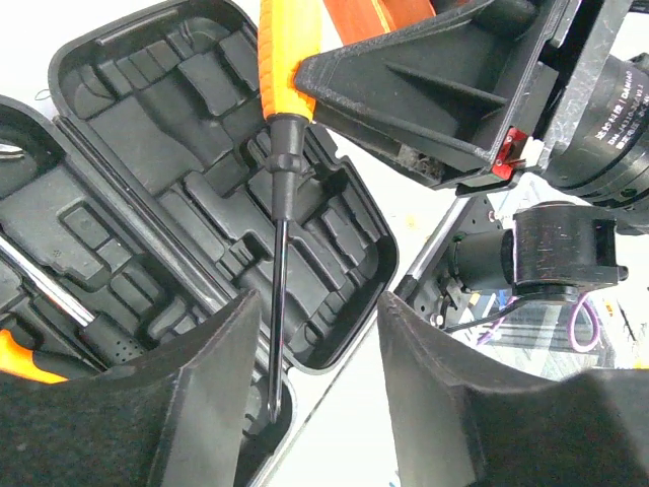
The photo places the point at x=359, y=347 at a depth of 34.6 centimeters.
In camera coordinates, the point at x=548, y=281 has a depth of 32.9 centimeters.
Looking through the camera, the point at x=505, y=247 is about 37.7 centimeters away.
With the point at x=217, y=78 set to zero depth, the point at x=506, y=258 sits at 11.5 centimeters.
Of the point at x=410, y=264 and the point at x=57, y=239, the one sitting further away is the point at x=410, y=264.
